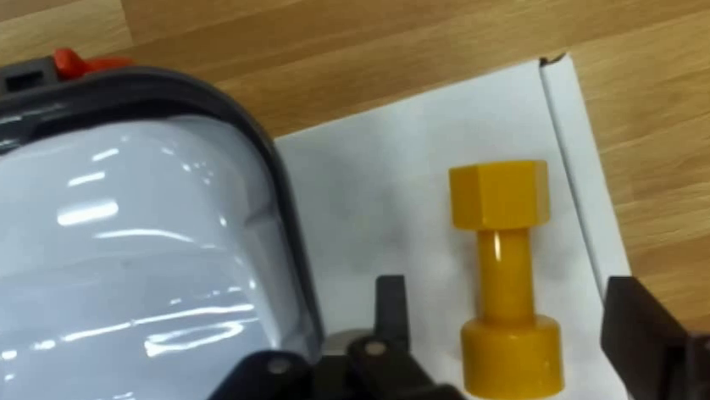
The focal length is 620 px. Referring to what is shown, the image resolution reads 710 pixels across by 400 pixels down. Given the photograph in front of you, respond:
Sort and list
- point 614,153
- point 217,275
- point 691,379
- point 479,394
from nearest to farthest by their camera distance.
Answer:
point 691,379 → point 217,275 → point 479,394 → point 614,153

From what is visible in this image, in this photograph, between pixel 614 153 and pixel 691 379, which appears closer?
pixel 691 379

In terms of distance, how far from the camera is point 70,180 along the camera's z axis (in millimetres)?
143

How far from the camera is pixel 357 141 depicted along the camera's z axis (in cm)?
18.7

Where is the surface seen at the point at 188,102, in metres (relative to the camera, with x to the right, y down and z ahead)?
(-0.039, -0.023, 0.150)

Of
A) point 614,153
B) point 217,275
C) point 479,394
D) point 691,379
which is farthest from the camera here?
point 614,153

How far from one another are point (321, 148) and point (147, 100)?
2.13 inches

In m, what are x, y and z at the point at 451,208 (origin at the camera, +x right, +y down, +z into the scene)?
(0.029, 0.002, 0.185)

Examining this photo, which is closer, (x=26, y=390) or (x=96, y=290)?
(x=96, y=290)

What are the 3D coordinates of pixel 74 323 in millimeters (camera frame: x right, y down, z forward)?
(-71, 32, 162)

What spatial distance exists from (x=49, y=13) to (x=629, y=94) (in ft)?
0.912

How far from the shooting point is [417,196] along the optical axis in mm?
186

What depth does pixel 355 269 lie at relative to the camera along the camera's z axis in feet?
0.617

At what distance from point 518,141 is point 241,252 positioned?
0.089 meters

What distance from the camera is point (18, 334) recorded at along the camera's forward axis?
0.546ft

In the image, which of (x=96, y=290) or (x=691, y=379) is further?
(x=96, y=290)

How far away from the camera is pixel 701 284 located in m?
0.289

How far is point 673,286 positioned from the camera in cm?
29.0

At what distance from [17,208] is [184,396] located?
6.6 centimetres

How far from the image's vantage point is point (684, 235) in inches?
11.40

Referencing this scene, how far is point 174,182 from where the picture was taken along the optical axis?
14.1 cm

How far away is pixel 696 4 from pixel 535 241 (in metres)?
0.183

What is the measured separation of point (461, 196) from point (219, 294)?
0.071 m
